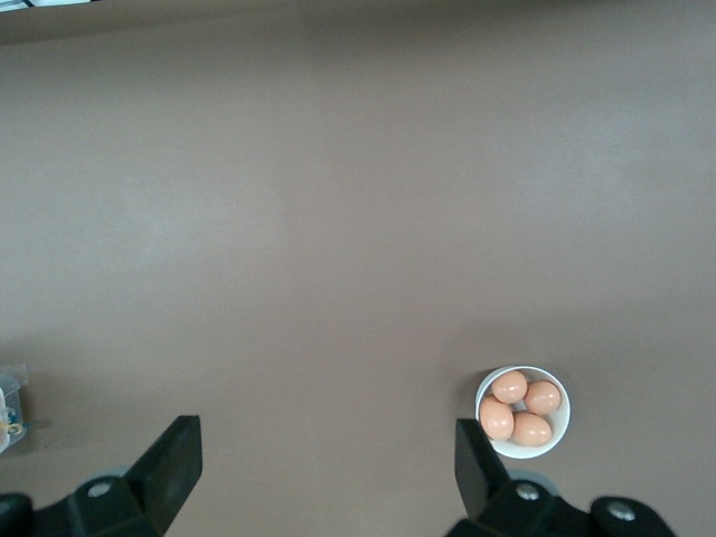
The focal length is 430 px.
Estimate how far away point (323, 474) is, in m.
0.587
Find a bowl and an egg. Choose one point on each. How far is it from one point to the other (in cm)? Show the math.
Bowl: at (557, 418), depth ≈ 54.8 cm
Egg: at (496, 414), depth ≈ 53.7 cm
Gap across the image ≈ 8.3 cm
Depth gap = 54.8 - 53.7 = 1.1 cm
Straight-line distance = √(gap across the image² + depth gap²) = √(8.3² + 1.1²) = 8.4 cm
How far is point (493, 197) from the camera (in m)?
0.567
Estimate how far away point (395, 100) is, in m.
0.562
